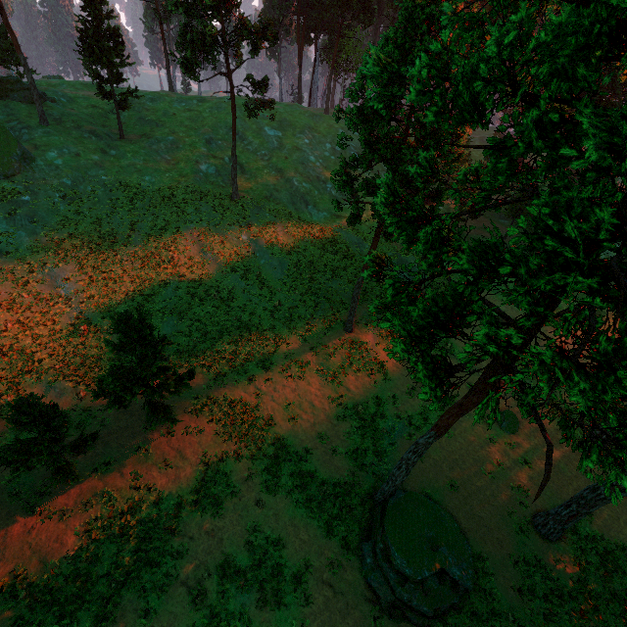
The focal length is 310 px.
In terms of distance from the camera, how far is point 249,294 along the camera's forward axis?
2953 cm

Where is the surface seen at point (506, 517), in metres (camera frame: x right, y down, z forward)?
(11.51, 12.16, 18.66)

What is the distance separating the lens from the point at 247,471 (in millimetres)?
18750

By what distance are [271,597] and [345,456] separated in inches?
315

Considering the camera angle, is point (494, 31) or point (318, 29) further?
point (318, 29)

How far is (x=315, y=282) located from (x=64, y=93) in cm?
4303

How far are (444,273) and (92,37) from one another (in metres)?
42.3

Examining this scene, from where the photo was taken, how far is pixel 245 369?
2441cm

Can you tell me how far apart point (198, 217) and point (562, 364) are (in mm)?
34378

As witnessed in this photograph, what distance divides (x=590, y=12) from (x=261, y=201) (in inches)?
1371

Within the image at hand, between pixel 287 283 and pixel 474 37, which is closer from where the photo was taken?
pixel 474 37

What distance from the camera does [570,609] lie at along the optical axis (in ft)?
50.8

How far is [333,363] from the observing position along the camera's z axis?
998 inches

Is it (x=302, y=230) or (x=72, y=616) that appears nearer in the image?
(x=72, y=616)

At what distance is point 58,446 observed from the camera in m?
14.1

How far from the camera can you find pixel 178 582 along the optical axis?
14.3 metres

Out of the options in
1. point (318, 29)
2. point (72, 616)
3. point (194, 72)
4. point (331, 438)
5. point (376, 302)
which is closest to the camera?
point (376, 302)

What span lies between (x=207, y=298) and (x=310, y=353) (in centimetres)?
1058

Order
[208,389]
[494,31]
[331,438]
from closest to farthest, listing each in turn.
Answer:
1. [494,31]
2. [331,438]
3. [208,389]

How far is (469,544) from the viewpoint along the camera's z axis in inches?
690

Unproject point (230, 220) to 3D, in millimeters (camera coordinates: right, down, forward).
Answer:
(-8970, -10031, 33969)

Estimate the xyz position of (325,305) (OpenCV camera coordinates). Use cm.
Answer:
(118, -80, 3014)

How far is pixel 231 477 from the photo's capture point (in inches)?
719
